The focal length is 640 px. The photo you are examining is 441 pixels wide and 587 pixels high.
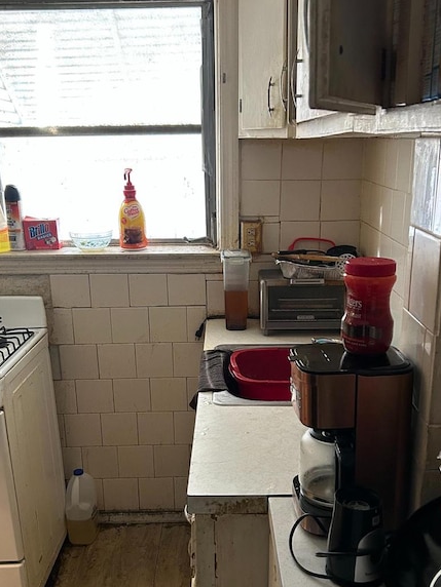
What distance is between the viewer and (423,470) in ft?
3.86

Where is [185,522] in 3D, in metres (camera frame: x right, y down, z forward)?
(-0.16, 1.02, 2.78)

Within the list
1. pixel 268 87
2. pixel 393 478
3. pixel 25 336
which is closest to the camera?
pixel 393 478

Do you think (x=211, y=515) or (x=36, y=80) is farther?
(x=36, y=80)

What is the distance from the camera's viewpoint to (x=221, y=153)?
2520 millimetres

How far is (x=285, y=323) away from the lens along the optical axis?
2.37 m

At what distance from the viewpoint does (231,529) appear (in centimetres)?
136

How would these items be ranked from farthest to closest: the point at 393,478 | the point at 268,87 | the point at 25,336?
1. the point at 25,336
2. the point at 268,87
3. the point at 393,478

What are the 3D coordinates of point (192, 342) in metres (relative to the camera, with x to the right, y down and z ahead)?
(-0.11, 0.20, 2.64)

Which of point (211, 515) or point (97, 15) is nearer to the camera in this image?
point (211, 515)

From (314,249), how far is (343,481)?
1.49 metres

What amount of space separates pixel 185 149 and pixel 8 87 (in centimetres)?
74

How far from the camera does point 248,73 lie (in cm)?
223

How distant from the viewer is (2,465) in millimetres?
2068

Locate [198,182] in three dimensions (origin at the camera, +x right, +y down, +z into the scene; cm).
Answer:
(-9, -46, 269)

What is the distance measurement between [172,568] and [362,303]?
5.70 ft

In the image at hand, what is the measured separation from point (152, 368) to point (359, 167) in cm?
116

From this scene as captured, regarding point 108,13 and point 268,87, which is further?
point 108,13

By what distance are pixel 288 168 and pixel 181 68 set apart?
23.1 inches

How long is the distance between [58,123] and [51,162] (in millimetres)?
157

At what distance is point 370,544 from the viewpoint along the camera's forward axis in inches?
41.9

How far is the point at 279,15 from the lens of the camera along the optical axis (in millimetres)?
1931

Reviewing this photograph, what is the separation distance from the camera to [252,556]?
137 centimetres
